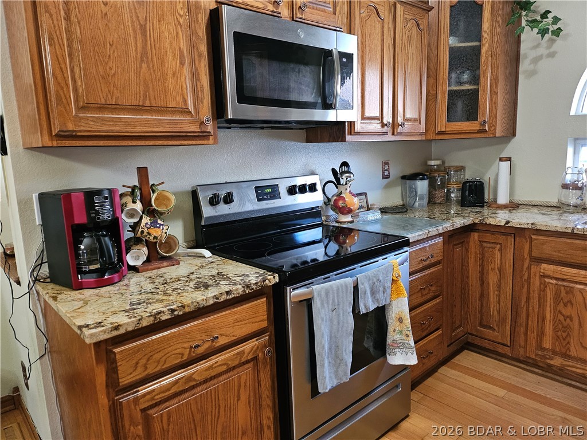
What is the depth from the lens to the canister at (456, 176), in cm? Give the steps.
Edges: (446, 174), (465, 174)
Actual span across the view ≈ 14.2 cm
Span in the image = 465 − 446 = 19 px
Focal length ≈ 410 px
Depth = focal length × actual span ÷ span in the image = 410 × 14.2 ÷ 19 = 306.4 cm
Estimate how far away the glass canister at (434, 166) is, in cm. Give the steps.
Edges: (426, 165), (444, 165)
Actual span across the view ≈ 13.7 cm
Span in the image = 444 − 426 = 18 px
Depth = focal length × actual span ÷ span in the image = 410 × 13.7 ÷ 18 = 312.1 cm
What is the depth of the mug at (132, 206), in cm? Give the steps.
Edges: (125, 184), (130, 224)
Actual span across the view ≈ 15.6 cm
Span in the image = √((130 − 125)² + (224 − 184)²) = 40 px
Depth = focal length × actual span ÷ span in the image = 410 × 15.6 ÷ 40 = 159.9 cm
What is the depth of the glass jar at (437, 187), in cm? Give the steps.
Edges: (437, 171), (437, 204)
Actual span across the view ≈ 24.8 cm
Span in the image = 204 − 171 = 33 px
Depth = focal length × actual span ÷ span in the image = 410 × 24.8 ÷ 33 = 308.1 cm
